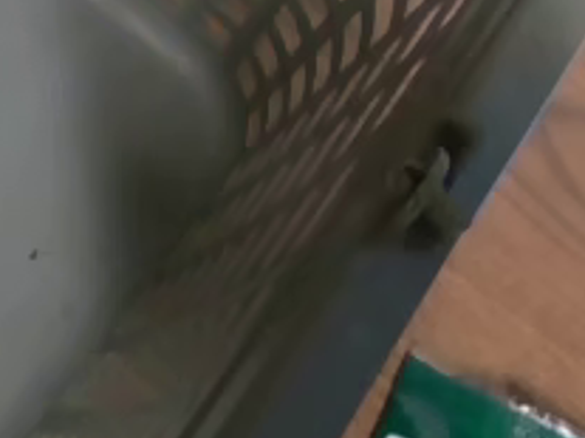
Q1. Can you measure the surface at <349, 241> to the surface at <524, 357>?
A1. approx 34 cm

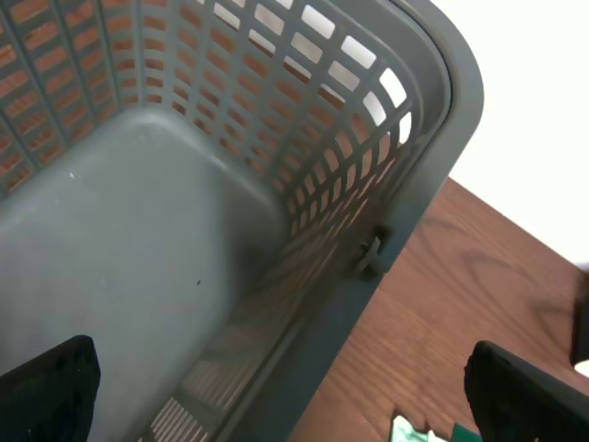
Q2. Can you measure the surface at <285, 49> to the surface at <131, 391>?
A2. approx 33 cm

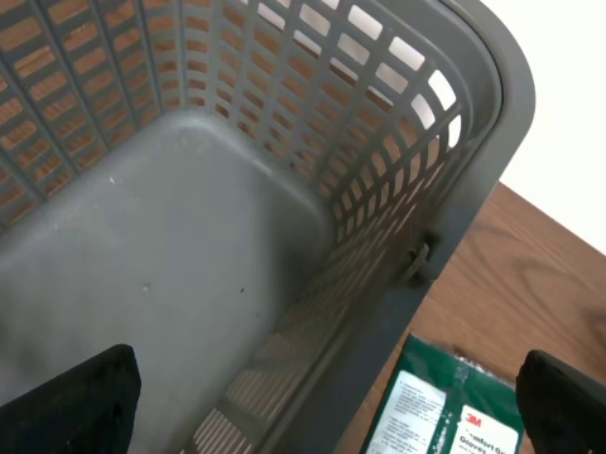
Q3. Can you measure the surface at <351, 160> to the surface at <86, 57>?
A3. approx 23 cm

